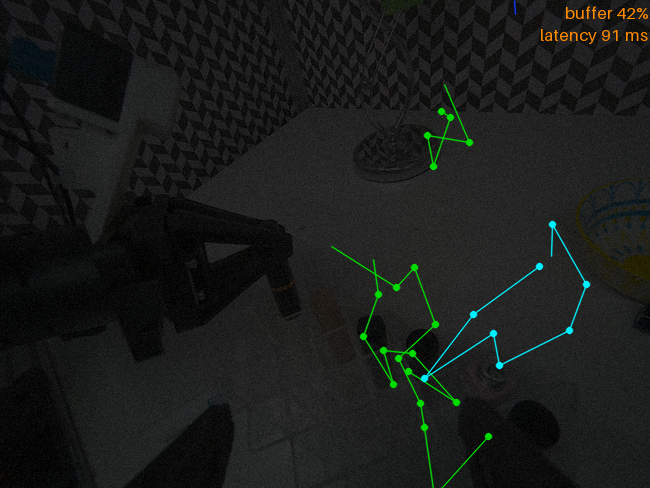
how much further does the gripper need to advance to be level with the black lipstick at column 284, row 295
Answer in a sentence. The black lipstick at column 284, row 295 lies ahead of the gripper tips, along the gripper axis, by 123 mm.
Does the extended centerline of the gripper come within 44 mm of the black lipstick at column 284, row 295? no
